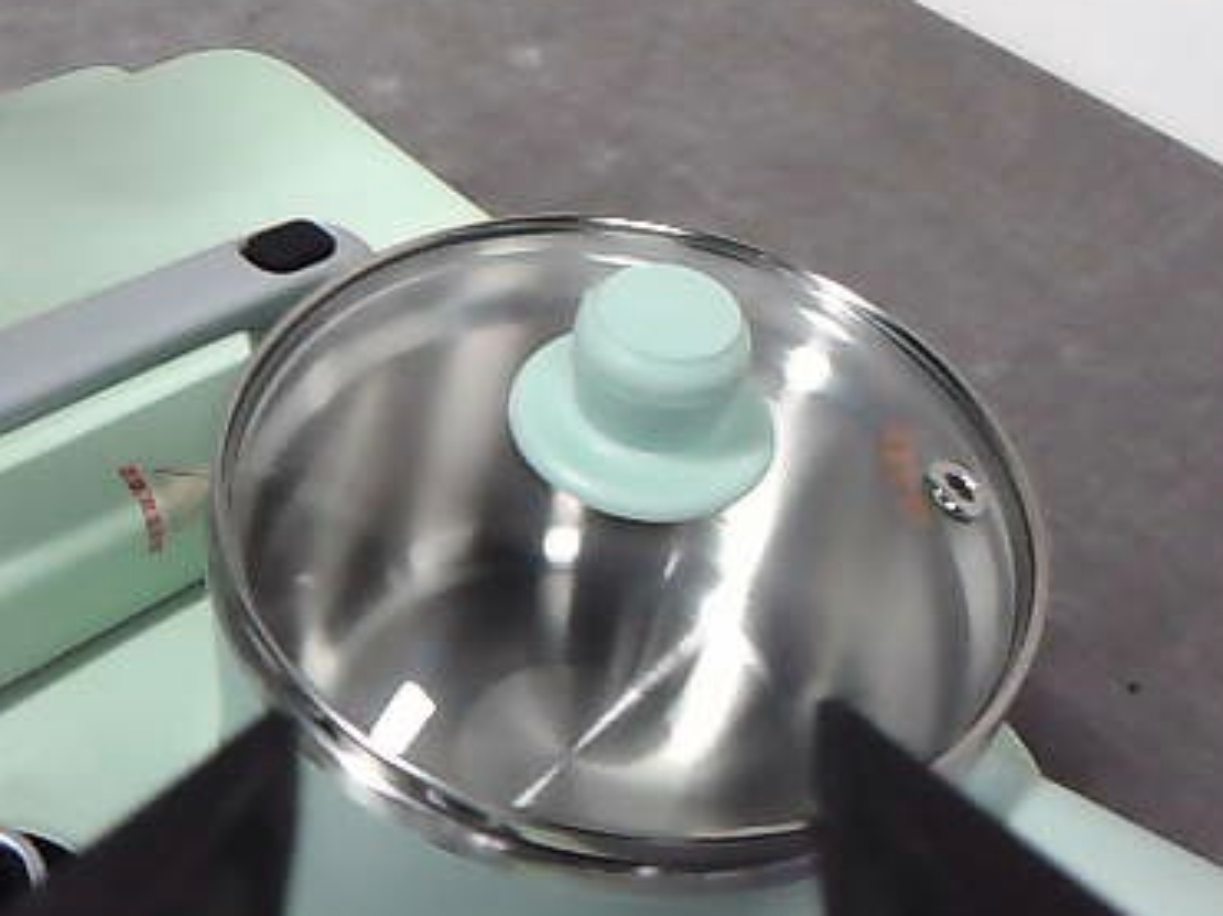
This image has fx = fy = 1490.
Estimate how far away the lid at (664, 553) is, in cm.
27.6
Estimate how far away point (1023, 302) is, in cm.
58.2
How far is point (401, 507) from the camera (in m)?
0.315
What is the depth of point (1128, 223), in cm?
63.1
